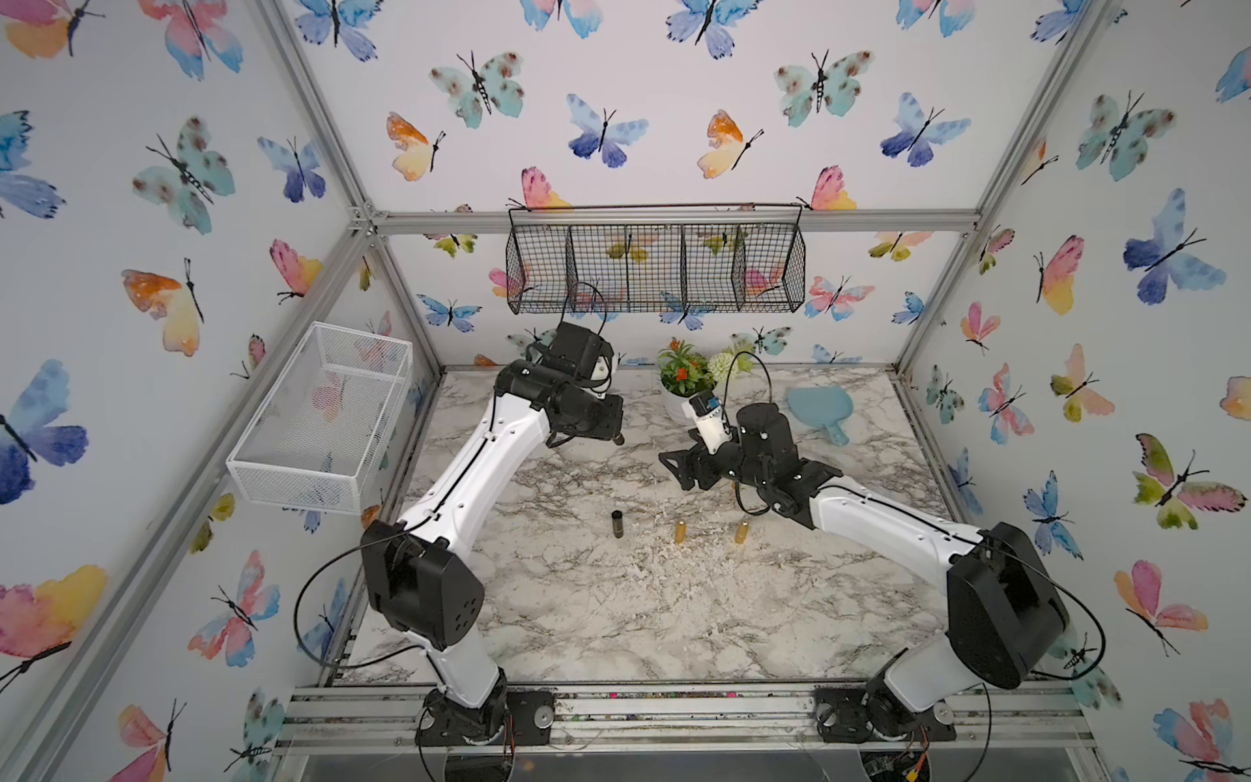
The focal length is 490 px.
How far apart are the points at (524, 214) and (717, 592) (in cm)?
80.0
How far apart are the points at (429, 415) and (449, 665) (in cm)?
76.5
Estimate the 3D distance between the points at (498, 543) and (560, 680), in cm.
27.5
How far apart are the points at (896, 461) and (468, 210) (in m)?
1.02
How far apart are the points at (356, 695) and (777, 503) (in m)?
0.73
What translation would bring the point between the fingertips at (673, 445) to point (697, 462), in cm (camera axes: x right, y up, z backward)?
3.0, -1.9, 10.3
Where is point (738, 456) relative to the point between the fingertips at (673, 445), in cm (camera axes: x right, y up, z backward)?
8.9, -0.9, 11.6
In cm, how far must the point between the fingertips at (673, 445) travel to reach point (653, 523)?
21.1
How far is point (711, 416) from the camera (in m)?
0.73
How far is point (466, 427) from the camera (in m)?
1.12
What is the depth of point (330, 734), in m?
0.74
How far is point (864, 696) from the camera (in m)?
0.76
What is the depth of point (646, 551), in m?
0.93
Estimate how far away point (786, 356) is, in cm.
124.7
